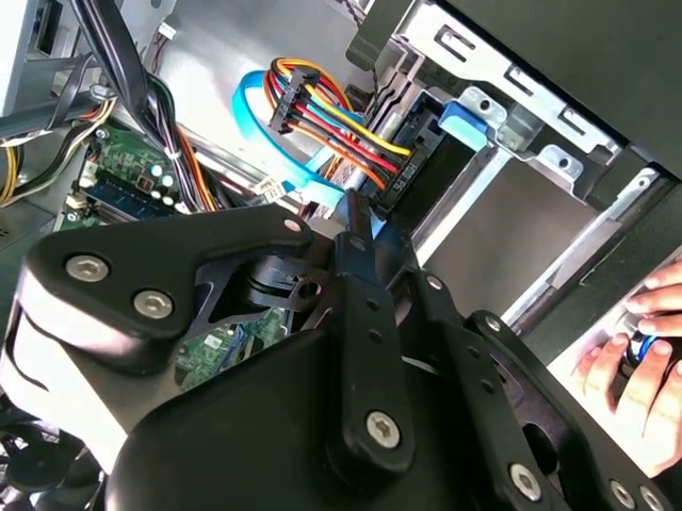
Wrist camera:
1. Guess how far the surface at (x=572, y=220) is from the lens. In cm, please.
It's roughly 18.1 cm from the lens.
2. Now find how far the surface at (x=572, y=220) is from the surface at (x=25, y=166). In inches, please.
Roughly 14.0 in.
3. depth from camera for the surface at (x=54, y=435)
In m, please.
I'd estimate 0.327 m.
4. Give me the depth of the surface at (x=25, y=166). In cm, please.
The depth is 30.3 cm.
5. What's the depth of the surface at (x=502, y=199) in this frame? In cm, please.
25.7 cm, roughly.
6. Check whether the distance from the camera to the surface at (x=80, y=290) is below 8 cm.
Yes.
